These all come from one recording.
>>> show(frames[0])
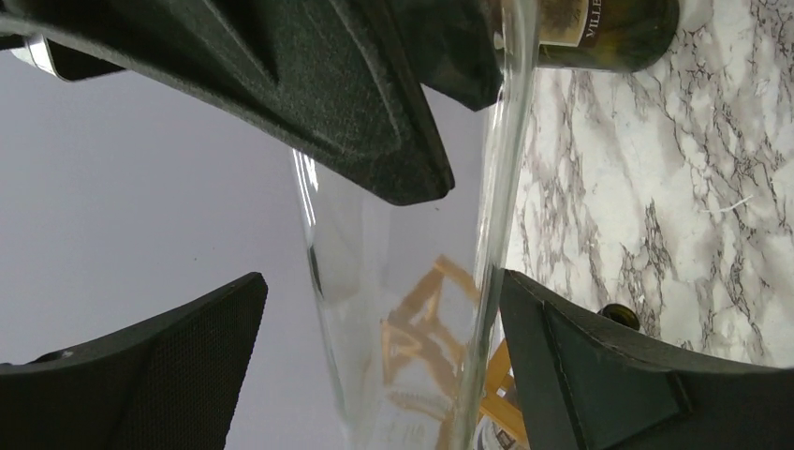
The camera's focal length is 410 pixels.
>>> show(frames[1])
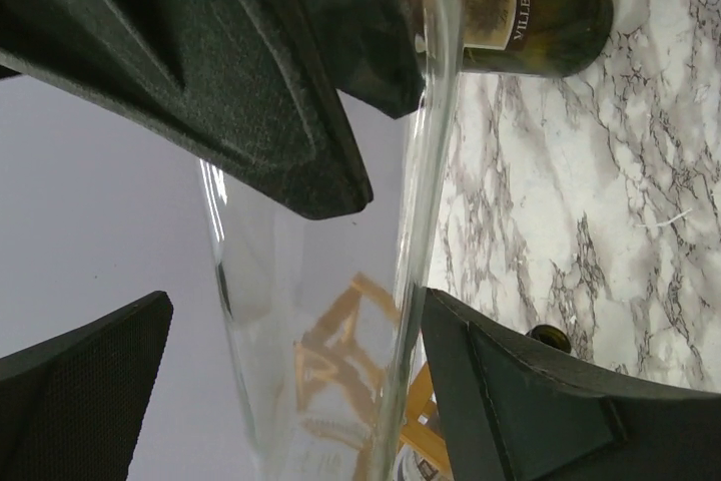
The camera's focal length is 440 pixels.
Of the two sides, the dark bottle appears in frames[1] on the right.
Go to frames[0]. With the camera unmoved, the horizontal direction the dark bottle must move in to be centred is left.
